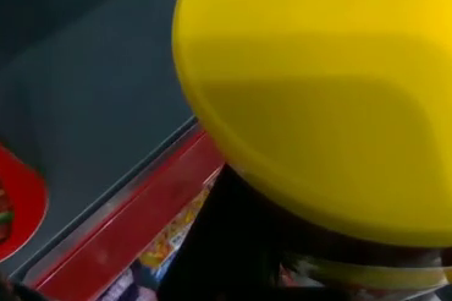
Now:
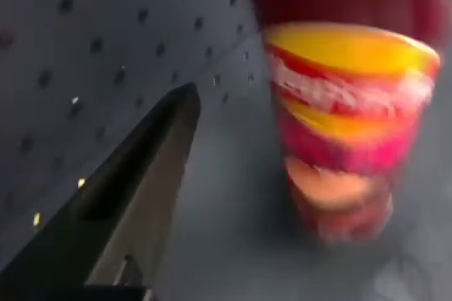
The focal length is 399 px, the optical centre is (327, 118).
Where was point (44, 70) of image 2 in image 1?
out of view
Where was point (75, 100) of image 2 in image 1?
out of view
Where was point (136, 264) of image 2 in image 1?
on the gripper
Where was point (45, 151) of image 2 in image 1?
out of view
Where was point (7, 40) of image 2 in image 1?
out of view
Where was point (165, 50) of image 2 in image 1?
out of view
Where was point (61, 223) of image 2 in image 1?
on the gripper
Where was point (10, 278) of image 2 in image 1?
on the gripper
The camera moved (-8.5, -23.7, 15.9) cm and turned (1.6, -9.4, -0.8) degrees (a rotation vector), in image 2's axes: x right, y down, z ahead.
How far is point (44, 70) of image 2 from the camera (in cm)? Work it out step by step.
Match in image 1: out of view, so can't triangulate
Depth ~ 19.0 cm
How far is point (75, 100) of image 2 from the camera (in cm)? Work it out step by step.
Match in image 1: out of view, so can't triangulate
Depth ~ 21.1 cm
